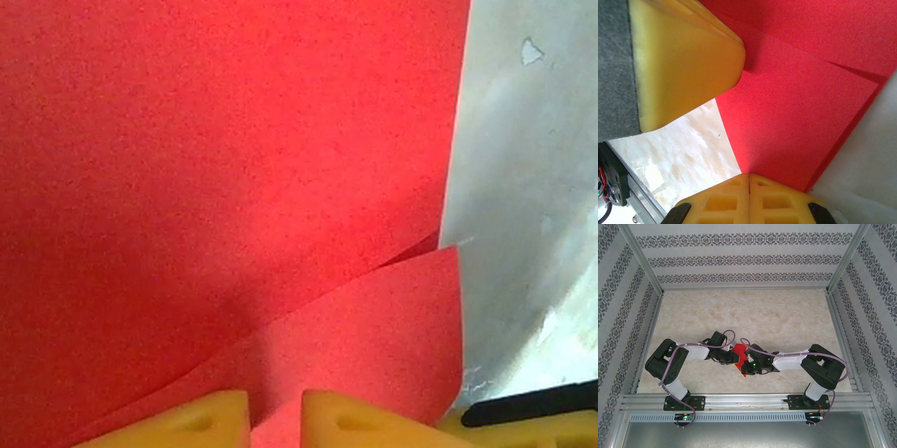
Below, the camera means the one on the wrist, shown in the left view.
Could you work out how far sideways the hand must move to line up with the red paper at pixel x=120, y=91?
17 millimetres left
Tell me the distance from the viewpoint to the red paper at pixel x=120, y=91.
67 millimetres
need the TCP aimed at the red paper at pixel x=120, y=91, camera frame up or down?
Up
